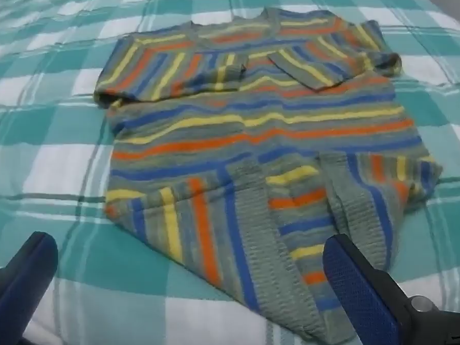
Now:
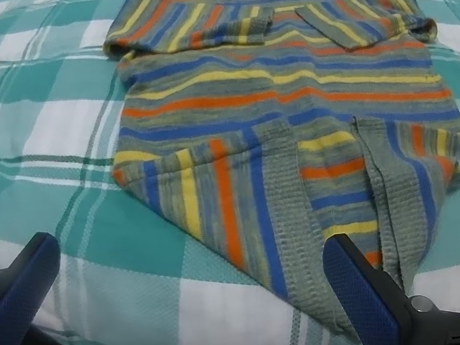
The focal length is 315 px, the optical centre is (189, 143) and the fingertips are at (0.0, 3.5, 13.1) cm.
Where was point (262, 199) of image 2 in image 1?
[235, 227]
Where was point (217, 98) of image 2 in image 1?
[195, 141]
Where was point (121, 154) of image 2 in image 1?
[111, 193]
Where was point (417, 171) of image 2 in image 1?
[373, 196]
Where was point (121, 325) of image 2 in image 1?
[114, 340]
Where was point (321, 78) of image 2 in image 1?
[289, 118]
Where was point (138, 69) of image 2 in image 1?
[125, 117]
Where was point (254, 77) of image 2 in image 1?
[228, 121]
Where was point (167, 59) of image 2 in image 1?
[150, 107]
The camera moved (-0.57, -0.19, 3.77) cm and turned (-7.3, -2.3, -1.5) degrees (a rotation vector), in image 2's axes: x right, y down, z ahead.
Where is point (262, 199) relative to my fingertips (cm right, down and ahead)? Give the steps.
Same point in image 1: (235, 227)
Lens distortion: small
Without the rotation = (235, 227) rotated by (7.3, 2.3, 1.5) degrees = (245, 187)
Disparity in x = 245 - 262 = -17 px
Pixels from centre = 245 - 189 = 56 px
Depth = (focal length × move right - pixels from centre × move ahead) / disparity = (315 × (-0.57) - 56 × 3.77) / (-17) = (-179.55 - 211.12) / (-17) = -390.67 / (-17) = 23.0 cm
Right of the camera ≈ 5.5 cm
Down from the camera ≈ 4.2 cm
From the fingertips = (right, down, depth) - fingertips = (5.5, 4.2, 23.0) - (0.0, 3.5, 13.1) = (5.5, 0.7, 9.9) cm
Between the fingers? no
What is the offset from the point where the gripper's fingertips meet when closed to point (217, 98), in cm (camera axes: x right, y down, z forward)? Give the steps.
Same point in image 1: (195, 141)
Lens distortion: small
Without the rotation = (195, 141) rotated by (7.3, 2.3, 1.5) degrees = (208, 101)
Disparity in x = 208 - 217 = -9 px, too small to triangulate
Depth by eye ≈ 27.8 cm
Right of the camera = (x - centre x) × depth / focal length = (217 - 189) × 27.8 / 315 = 2.5 cm
Down from the camera = (y - centre y) × depth / focal length = (98 - 143) × 27.8 / 315 = -4.0 cm
From the fingertips = (right, down, depth) - fingertips = (2.5, -4.0, 27.8) - (0.0, 3.5, 13.1) = (2.5, -7.5, 14.7) cm
Between the fingers? no
